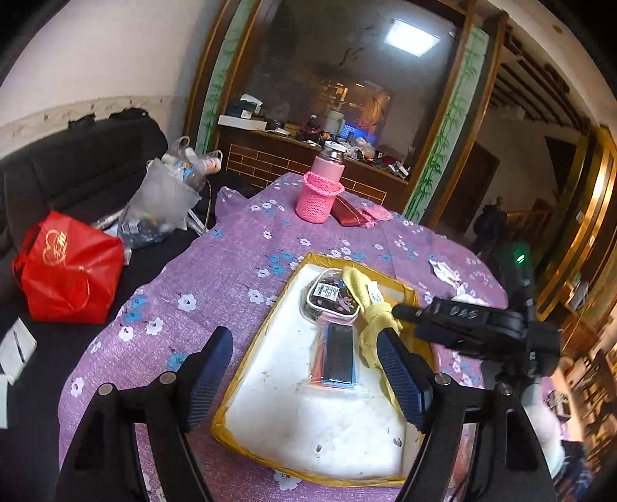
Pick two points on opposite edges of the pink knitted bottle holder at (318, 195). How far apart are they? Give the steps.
Actual size: about 10.2 cm
Edges: (308, 221), (325, 178)
Size in the image = sqrt((325 - 308)^2 + (221 - 178)^2) = 46 px
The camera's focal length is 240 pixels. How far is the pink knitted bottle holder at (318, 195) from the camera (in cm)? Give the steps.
Distance = focal length * actual size / size in the image = 240 * 10.2 / 46 = 53.2 cm
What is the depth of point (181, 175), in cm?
91.1
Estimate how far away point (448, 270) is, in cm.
54.8
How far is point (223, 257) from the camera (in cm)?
32.8
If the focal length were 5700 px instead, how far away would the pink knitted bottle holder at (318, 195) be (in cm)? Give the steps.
Distance = focal length * actual size / size in the image = 5700 * 10.2 / 46 = 1263.9 cm
